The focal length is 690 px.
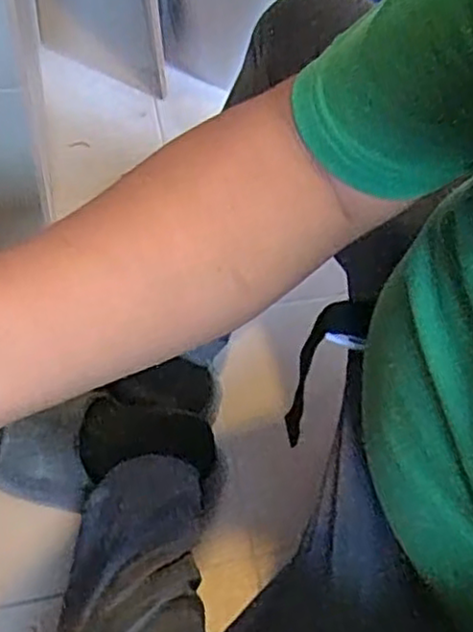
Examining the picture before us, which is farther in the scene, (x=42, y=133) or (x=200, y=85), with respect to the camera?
(x=200, y=85)

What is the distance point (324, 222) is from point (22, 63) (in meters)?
0.91

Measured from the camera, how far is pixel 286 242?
1.099ft

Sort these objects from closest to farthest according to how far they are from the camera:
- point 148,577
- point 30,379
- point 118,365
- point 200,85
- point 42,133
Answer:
point 30,379 → point 118,365 → point 148,577 → point 42,133 → point 200,85

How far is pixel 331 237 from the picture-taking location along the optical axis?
1.197ft

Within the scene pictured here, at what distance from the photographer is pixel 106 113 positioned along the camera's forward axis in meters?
1.12

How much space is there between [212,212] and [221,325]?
0.06 meters

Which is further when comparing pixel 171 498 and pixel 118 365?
pixel 171 498

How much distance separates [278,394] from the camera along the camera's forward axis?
80.4cm

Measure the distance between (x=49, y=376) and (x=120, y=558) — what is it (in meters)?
0.34

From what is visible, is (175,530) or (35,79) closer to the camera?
(175,530)

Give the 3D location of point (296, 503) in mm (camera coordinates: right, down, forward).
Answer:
(64, 198, 776)

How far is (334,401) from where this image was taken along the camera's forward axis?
2.581 feet

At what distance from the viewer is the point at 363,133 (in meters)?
0.31

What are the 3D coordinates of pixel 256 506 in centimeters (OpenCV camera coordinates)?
(2.1, 20.0, 77.2)

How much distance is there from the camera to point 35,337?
275mm

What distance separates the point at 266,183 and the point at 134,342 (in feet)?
0.32

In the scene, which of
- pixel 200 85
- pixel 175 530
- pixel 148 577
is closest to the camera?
pixel 148 577

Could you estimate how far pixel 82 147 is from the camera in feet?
3.56

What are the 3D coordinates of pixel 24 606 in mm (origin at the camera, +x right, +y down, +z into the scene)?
(-208, 280, 709)

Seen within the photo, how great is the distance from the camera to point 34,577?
0.72 m

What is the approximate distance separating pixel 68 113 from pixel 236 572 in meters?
0.73

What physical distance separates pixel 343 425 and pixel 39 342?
277 mm
